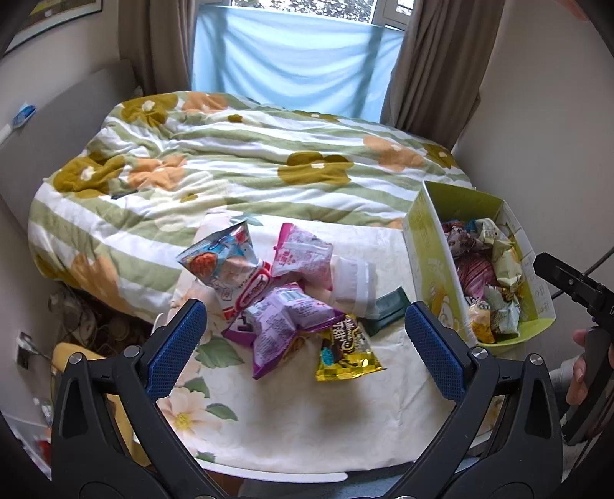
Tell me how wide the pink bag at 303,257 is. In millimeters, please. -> Maybe 88 mm.
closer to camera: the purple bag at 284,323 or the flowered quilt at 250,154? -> The purple bag, it seems.
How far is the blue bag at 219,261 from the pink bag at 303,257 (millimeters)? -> Looks like 120 mm.
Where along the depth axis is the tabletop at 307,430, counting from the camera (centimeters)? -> The tabletop at 307,430 sits about 23 cm away.
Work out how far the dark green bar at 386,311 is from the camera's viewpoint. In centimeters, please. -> 34 cm from the camera.
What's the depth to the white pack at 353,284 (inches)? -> I'd say 13 in.
